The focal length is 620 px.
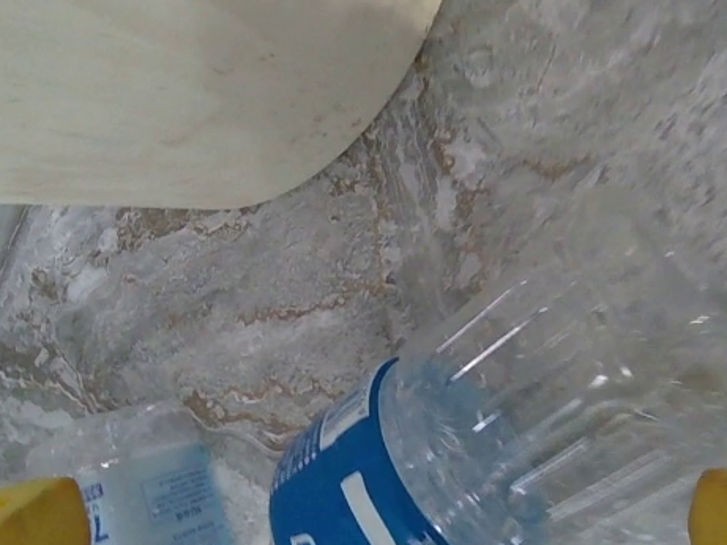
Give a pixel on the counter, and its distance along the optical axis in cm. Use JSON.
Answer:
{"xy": [634, 131], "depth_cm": 16.4}

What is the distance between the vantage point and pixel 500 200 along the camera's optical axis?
0.615 ft

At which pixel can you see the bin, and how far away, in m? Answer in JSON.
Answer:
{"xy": [145, 37], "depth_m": 0.134}

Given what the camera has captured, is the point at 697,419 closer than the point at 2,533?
No

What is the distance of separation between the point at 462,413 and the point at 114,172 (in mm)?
115

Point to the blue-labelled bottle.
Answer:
[508,446]

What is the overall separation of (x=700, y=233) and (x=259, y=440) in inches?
7.00

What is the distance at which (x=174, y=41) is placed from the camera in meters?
0.139

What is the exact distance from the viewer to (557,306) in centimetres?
17.3

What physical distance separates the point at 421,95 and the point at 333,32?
0.045 metres

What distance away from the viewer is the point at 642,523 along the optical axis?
0.530 feet

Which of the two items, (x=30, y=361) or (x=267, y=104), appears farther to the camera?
(x=30, y=361)

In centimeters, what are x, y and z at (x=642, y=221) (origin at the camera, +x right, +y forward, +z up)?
(7.5, 16.2, 1.4)

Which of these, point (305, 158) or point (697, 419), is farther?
point (305, 158)

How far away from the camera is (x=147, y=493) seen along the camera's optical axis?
0.761 ft

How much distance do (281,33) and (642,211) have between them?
0.348 ft

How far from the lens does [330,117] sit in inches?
7.78

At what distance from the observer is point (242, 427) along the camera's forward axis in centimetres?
25.5

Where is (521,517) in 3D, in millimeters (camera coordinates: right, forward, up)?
(37, 142, -57)

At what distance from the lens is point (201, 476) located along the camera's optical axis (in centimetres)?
25.4
